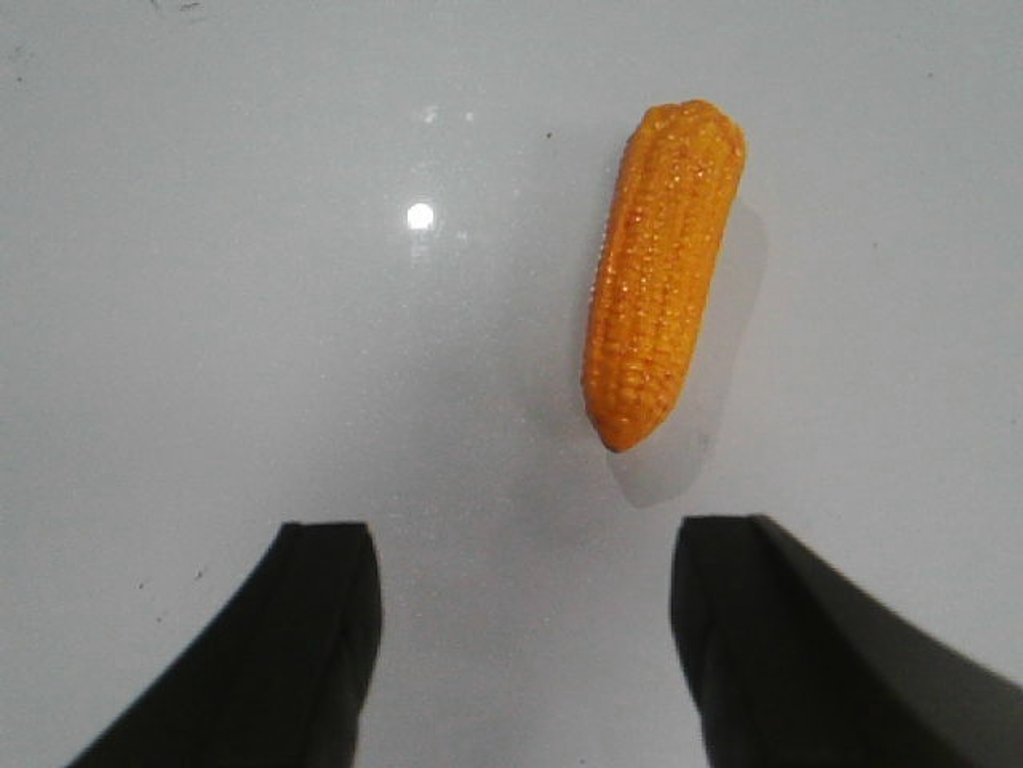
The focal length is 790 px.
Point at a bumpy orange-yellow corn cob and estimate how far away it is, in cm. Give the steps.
Pixel: (680, 172)
Edge pixels: (607, 445), (699, 100)
Span in the image = sqrt((699 - 607)^2 + (445 - 100)^2) = 357 px
Physical span ≈ 13.5 cm
Distance = focal length * physical span / span in the image = 790 * 13.5 / 357 = 29.9 cm
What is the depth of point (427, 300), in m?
0.332
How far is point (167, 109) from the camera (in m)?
0.379
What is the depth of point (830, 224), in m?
0.322
